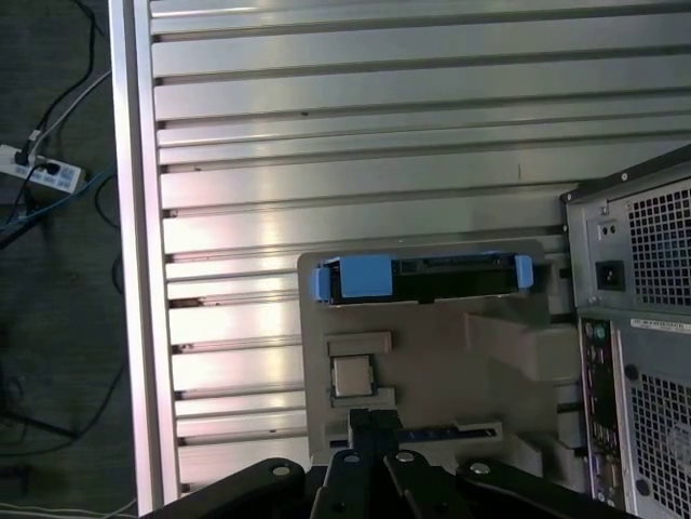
Please tell me the depth of the grey plastic holder at (432,362) as seen from the camera. A rough figure will do.
Answer:
37 cm
Find how much deeper the spot at (27,324) is than the small square silver chip at (351,376) in this image. A rough figure will do.
Answer:
83 cm
Would you say the ribbed aluminium table at (325,108) or the flat rectangular silver disk at (421,279) is farther from the camera?
Answer:
the ribbed aluminium table
what is distance of the spot at (530,399) to the camera
A rough figure will do.
Answer:
37 cm
Give me the depth of the spot at (271,387). A rough figure will do.
Answer:
37 cm
Which is nearer in depth, the spot at (662,183) or the spot at (143,117)?
Answer:
the spot at (662,183)
How far from the camera would you say the spot at (222,242) is? A rough figure will do.
Answer:
38 cm
I want to know how far the spot at (333,389) is from the camera. A rough figure will do.
Answer:
36 cm
